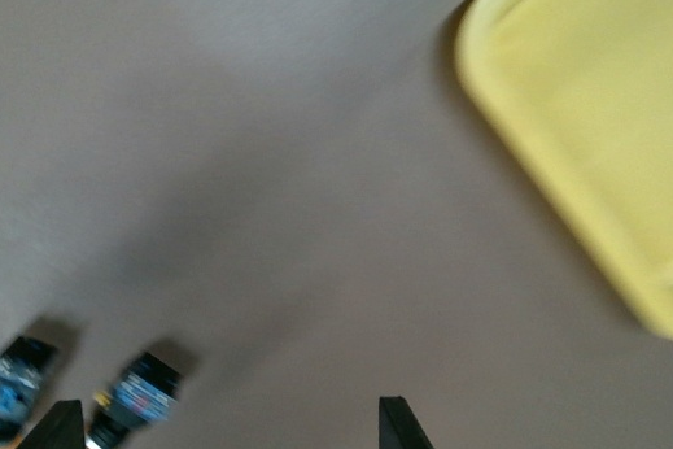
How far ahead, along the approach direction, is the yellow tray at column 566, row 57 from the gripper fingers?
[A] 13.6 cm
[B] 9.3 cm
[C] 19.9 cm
A
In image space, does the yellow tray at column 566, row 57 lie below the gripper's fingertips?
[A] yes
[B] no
B
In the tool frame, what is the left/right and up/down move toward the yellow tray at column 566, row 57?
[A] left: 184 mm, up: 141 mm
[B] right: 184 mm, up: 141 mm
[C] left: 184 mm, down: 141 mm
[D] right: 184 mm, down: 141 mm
B
